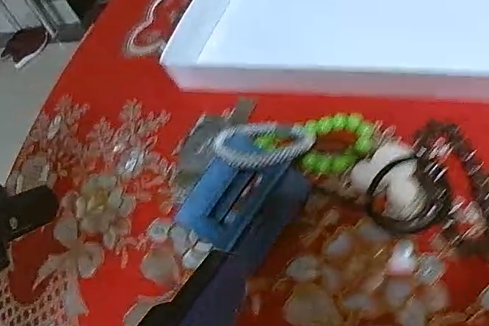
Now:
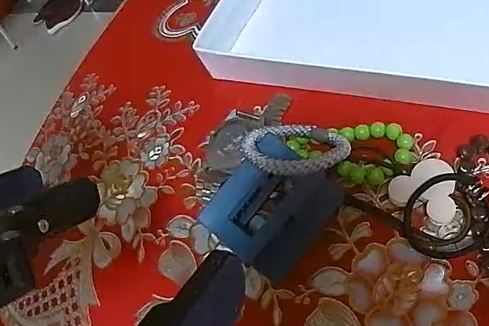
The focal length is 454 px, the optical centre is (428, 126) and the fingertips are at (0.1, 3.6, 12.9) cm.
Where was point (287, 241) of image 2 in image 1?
[259, 233]
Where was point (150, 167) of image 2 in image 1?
[127, 177]
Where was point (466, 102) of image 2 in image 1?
[421, 89]
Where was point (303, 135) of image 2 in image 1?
[269, 132]
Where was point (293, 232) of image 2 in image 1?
[264, 223]
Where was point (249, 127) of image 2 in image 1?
[218, 128]
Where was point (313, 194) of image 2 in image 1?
[281, 187]
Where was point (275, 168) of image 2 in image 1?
[245, 164]
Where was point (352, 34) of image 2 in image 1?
[310, 36]
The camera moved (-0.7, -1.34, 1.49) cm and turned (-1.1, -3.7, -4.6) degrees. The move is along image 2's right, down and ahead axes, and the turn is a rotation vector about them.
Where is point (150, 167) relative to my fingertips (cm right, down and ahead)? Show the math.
In image 1: (127, 177)
Lens distortion: noticeable, but triangulation still works here
Without the rotation = (127, 177) rotated by (1.1, 3.7, 4.6) degrees = (165, 144)
Shift in y = 144 - 167 = -23 px
Pixels from centre = 144 - 126 = 18 px
Depth = (focal length × move down - pixels from centre × move ahead) / shift = (454 × (-1.34) - 18 × 1.49) / (-23) = (-608.36 - 26.82) / (-23) = -635.18 / (-23) = 27.6 cm
Right of the camera ≈ -19.6 cm
Down from the camera ≈ 2.8 cm
From the fingertips = (right, down, depth) - fingertips = (-19.6, 2.8, 27.6) - (0.1, 3.6, 12.9) = (-19.7, -0.8, 14.7) cm
Would closing now pinch that exact spot? no
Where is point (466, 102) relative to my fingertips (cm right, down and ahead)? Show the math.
In image 1: (421, 89)
Lens distortion: small
Without the rotation = (421, 89) rotated by (1.1, 3.7, 4.6) degrees = (454, 81)
Shift in y = 81 - 102 = -21 px
Pixels from centre = 81 - 126 = -45 px
Depth = (focal length × move down - pixels from centre × move ahead) / shift = (454 × (-1.34) - (-45) × 1.49) / (-21) = (-608.36 - (-67.05)) / (-21) = -541.31 / (-21) = 25.8 cm
Right of the camera = (x - centre x) × depth / focal length = (466 - 428) × 25.8 / 454 = 2.2 cm
Down from the camera = (y - centre y) × depth / focal length = (102 - 126) × 25.8 / 454 = -1.4 cm
From the fingertips = (right, down, depth) - fingertips = (2.2, -1.4, 25.8) - (0.1, 3.6, 12.9) = (2.1, -5.0, 12.9) cm
Would closing now pinch that exact spot? no
